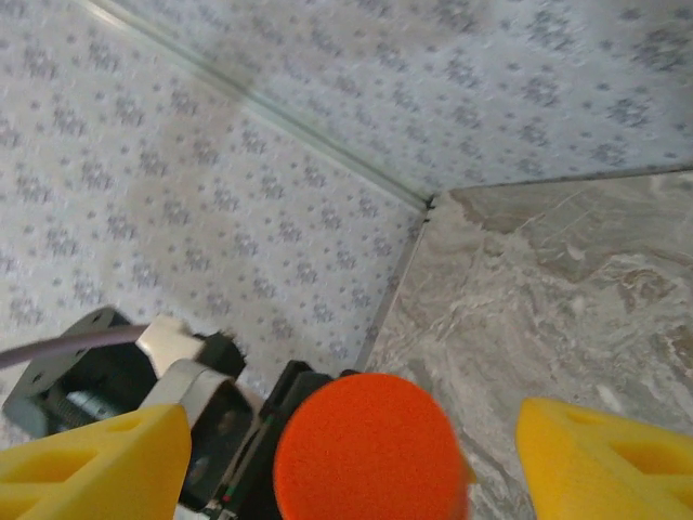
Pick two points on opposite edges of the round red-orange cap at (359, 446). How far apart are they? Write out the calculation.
True size ≈ 4.8 cm
Opposite edges: (278, 446), (458, 446)
Size in pixels = 458 - 278 = 180 px
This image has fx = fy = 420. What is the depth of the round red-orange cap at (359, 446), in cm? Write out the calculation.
Depth = focal length × true size / size in pixels = 420 × 4.8 / 180 = 11.2 cm
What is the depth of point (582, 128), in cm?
47.3
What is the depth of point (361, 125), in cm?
70.3
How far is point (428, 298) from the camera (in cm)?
73.5
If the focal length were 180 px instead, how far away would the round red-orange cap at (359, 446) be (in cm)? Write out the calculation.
Depth = focal length × true size / size in pixels = 180 × 4.8 / 180 = 4.8 cm
